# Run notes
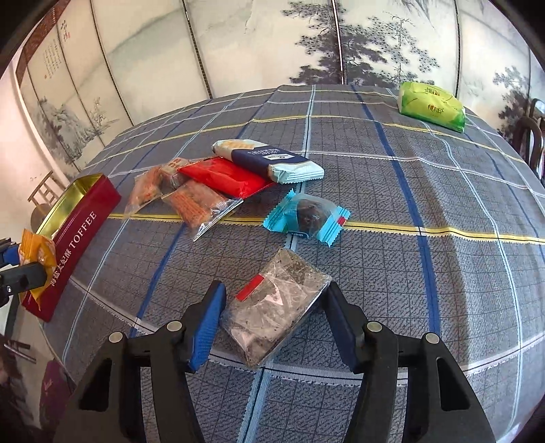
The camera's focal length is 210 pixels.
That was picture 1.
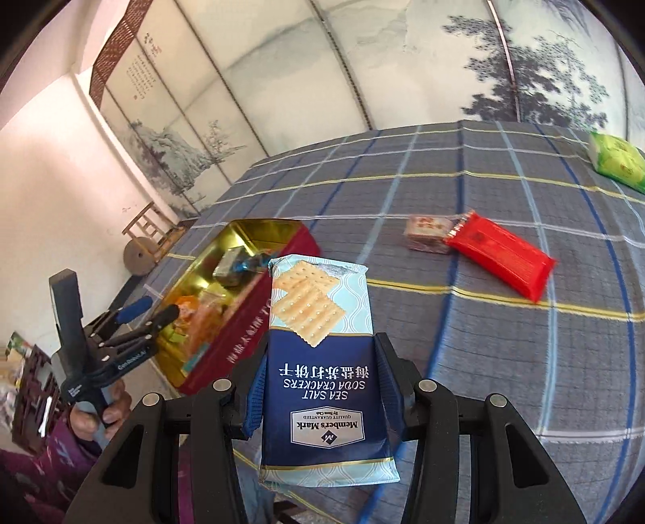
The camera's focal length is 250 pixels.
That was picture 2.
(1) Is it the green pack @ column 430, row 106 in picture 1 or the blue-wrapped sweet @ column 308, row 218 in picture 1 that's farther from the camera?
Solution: the green pack
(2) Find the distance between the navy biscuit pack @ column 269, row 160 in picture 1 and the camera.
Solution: about 6.8 inches
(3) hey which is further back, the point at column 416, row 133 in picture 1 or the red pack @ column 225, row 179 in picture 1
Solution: the point at column 416, row 133 in picture 1
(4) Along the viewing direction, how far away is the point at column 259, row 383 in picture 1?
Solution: about 3.8 inches
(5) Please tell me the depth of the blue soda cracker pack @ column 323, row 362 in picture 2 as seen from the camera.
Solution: about 3.9 inches
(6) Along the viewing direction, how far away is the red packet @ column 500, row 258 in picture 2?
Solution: about 7.2 inches
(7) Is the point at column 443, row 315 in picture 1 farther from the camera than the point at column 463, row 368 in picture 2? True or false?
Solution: false
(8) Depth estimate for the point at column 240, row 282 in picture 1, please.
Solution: about 5.6 inches
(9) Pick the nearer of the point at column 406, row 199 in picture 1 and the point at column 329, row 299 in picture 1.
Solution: the point at column 329, row 299 in picture 1
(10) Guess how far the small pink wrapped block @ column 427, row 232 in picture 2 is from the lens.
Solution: about 9.3 inches
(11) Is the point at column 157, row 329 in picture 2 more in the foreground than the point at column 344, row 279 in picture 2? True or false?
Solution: false
